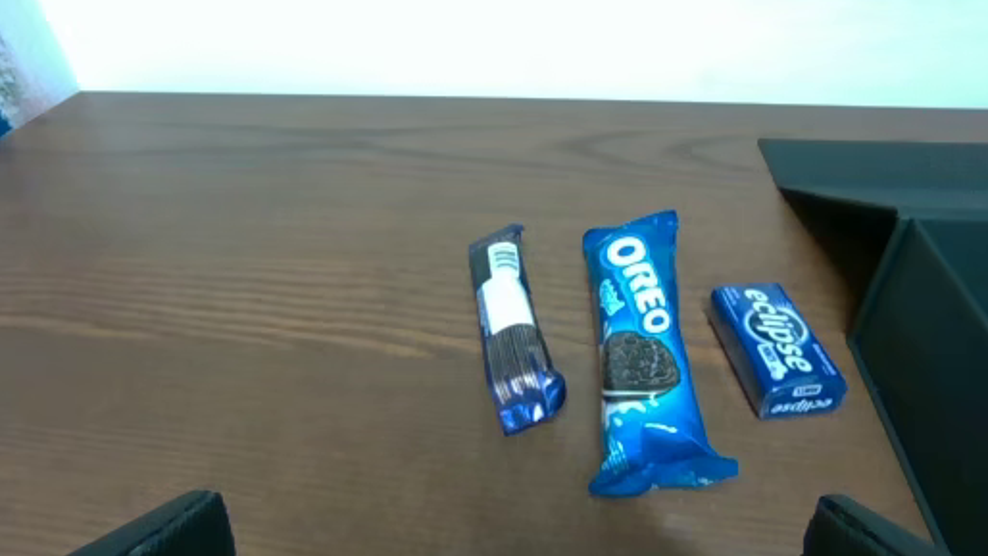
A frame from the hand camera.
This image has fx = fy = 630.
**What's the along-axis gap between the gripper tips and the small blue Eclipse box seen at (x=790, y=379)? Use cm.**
17.1

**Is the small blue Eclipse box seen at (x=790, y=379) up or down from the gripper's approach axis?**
down

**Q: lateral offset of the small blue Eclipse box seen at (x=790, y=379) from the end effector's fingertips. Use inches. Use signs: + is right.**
5.1

